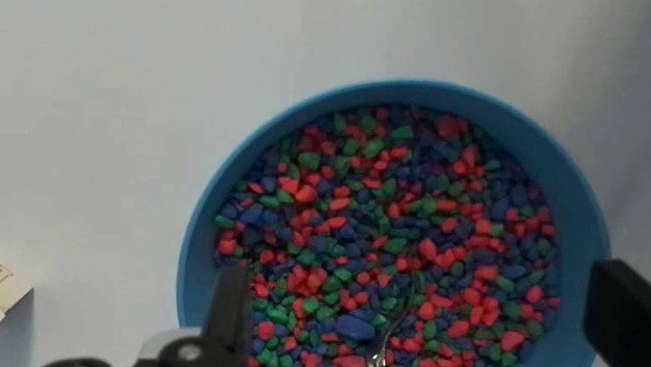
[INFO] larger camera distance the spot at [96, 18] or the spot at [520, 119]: The spot at [96, 18].
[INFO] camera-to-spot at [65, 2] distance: 0.289 m.
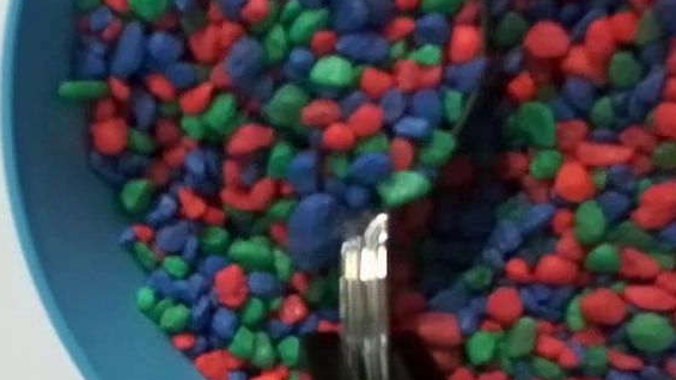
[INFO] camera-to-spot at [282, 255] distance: 0.192 m.
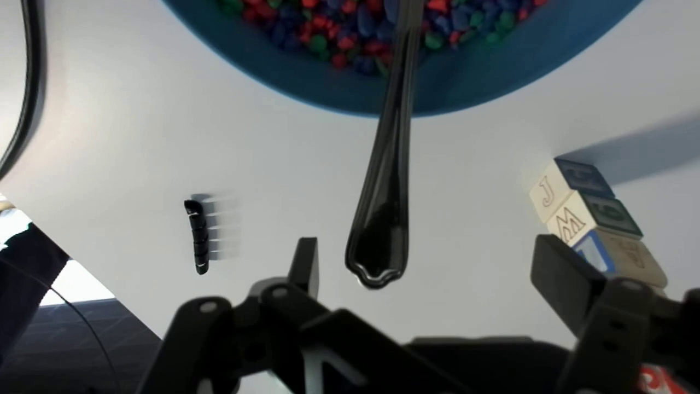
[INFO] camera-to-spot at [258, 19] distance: 0.154 m.
